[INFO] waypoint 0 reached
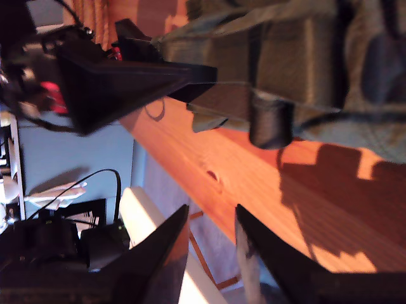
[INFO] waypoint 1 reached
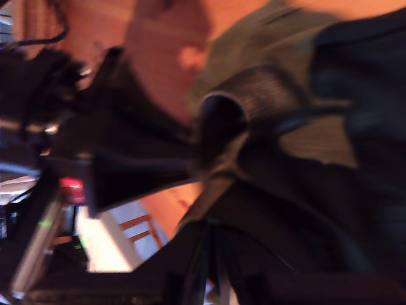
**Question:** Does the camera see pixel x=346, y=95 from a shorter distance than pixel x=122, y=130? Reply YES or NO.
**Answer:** YES.

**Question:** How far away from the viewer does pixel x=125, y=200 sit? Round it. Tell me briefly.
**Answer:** Roughly 17 cm from the viewpoint.

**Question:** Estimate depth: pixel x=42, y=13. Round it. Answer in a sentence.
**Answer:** I'd say 48 cm.

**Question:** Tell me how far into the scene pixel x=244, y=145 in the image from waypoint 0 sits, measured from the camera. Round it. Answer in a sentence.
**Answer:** It's roughly 23 cm from the lens.

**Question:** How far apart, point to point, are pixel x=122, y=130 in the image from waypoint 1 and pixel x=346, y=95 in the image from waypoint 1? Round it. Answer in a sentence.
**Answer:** I'd say 11 cm.

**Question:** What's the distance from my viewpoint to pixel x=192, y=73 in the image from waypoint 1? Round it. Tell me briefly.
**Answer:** Approximately 22 cm.

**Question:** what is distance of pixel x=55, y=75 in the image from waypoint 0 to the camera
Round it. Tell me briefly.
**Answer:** Estimated at 18 cm.

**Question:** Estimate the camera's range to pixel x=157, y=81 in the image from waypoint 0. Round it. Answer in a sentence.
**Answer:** The depth is 21 cm.

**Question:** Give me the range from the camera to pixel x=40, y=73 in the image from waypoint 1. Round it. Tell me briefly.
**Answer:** 15 cm, roughly.

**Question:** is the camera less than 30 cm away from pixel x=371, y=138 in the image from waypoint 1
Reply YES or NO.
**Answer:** YES.

